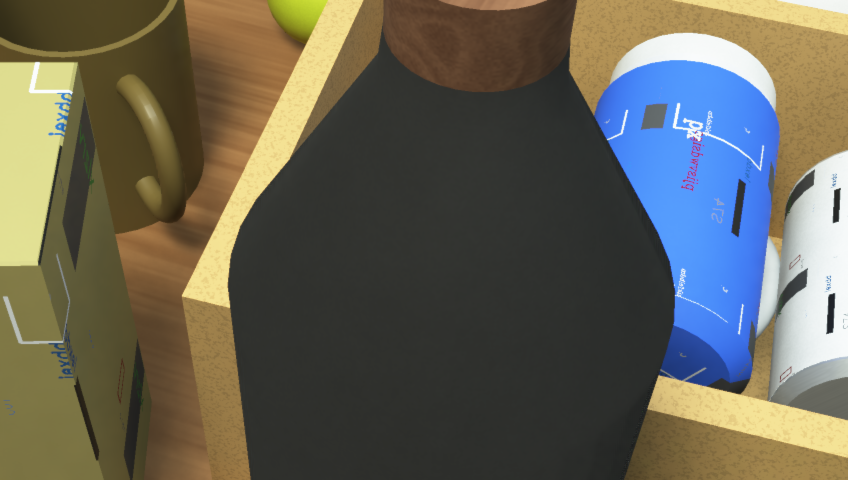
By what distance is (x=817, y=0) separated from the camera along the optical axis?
0.675m

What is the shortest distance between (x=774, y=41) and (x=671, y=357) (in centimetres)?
16.3

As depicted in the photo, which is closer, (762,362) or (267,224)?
(267,224)

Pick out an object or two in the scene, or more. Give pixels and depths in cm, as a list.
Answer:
- mug (123,93): 48.7 cm

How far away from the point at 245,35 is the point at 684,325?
13.46 inches

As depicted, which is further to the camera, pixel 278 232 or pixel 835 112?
pixel 835 112

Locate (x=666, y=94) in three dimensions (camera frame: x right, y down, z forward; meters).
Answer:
(0.082, -0.049, 0.429)

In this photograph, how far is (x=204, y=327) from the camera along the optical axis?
39.3 cm

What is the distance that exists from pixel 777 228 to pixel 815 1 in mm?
174

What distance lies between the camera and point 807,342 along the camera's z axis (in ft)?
1.361

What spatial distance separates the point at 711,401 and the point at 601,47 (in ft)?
0.627

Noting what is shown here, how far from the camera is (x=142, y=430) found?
0.474 m

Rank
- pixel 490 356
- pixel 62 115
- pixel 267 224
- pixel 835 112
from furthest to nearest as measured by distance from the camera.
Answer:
pixel 835 112, pixel 62 115, pixel 267 224, pixel 490 356

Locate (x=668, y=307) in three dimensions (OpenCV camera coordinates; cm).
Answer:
(4.7, 1.3, 24.2)

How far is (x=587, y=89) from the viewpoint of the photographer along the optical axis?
0.530 meters

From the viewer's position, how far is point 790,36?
19.06 inches

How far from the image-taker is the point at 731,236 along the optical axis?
395 mm

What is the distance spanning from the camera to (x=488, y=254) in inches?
8.13
